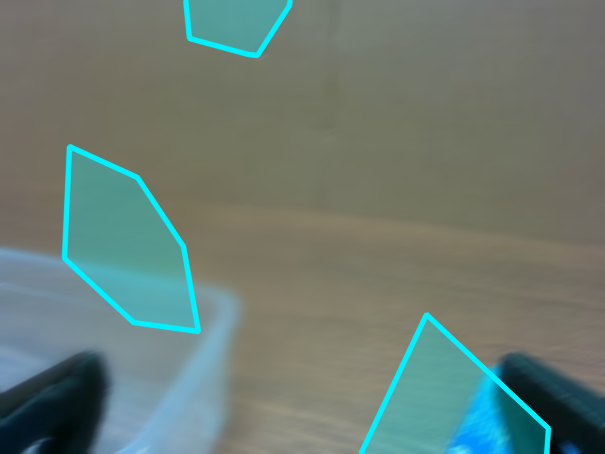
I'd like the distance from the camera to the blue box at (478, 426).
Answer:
Approximately 26.9 cm.
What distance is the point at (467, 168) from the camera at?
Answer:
It's roughly 57.9 cm from the lens.
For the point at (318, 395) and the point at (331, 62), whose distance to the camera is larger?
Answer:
It would be the point at (331, 62).
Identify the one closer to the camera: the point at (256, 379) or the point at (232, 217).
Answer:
The point at (256, 379), by the look of it.
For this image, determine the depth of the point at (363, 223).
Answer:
Approximately 61.6 cm.
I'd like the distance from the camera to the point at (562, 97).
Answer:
I'd estimate 51.7 cm.
